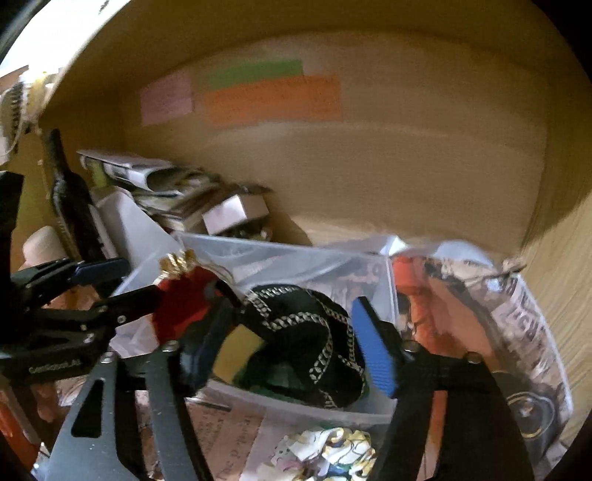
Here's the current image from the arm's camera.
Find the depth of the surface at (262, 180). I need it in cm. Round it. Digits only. 34
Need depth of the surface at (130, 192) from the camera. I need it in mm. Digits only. 261
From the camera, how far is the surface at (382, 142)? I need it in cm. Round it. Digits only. 25
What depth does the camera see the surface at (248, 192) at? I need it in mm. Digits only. 314
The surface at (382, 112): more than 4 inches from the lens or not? Yep
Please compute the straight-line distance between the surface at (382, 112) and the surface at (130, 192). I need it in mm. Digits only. 355
